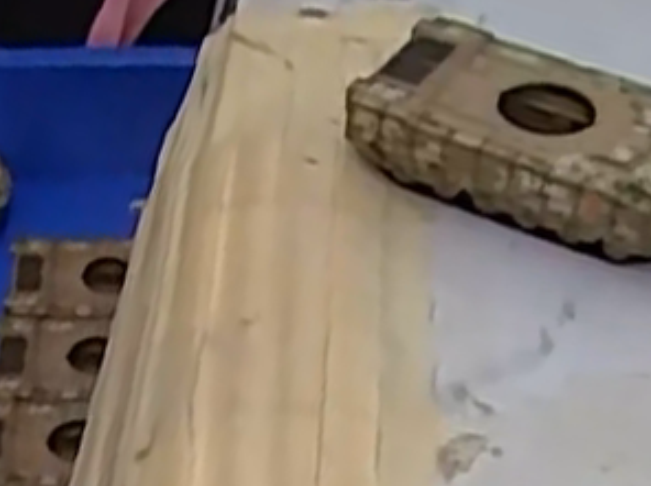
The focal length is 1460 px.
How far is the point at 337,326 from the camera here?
1.092 ft

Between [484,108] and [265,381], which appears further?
[484,108]

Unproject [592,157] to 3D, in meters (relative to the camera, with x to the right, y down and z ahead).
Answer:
(0.064, -0.021, 0.355)

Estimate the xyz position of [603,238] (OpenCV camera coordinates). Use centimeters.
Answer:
(6.8, -0.1, 35.7)

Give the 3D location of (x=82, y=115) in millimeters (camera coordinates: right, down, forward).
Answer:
(-124, -65, 748)

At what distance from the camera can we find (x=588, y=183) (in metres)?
0.35

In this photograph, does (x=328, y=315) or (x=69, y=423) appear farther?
(x=69, y=423)

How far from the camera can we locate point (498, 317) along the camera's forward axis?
1.143ft

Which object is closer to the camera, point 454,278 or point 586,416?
point 586,416

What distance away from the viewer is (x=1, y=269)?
2.258 feet

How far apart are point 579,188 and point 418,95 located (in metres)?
0.05

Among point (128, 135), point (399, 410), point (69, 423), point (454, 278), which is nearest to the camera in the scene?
point (399, 410)

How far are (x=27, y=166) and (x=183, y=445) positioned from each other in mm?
483

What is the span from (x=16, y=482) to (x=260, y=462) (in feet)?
1.02

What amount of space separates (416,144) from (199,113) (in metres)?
0.08

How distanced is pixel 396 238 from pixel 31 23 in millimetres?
602

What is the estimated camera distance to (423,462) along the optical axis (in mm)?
310

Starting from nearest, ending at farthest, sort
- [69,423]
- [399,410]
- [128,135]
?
1. [399,410]
2. [69,423]
3. [128,135]

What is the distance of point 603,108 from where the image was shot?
14.68 inches

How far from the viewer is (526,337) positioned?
1.125 feet

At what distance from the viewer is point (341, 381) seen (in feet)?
1.04

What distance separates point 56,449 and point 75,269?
11.2cm

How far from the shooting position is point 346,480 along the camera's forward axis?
300mm
